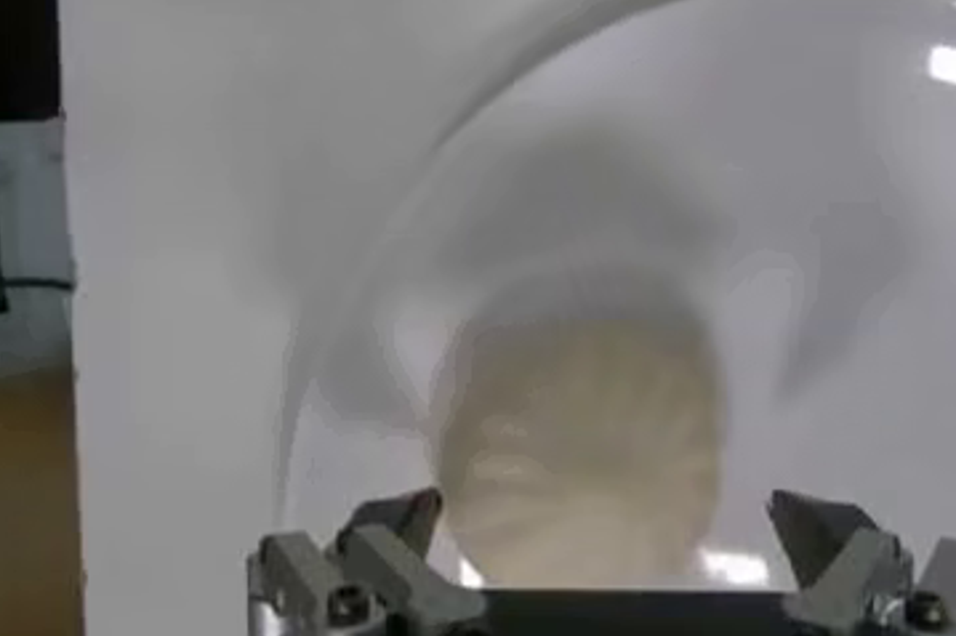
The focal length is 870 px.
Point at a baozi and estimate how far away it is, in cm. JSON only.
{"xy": [584, 445], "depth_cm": 26.4}
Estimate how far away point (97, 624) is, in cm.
25.4
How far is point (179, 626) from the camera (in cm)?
25.4
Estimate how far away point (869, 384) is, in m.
0.27
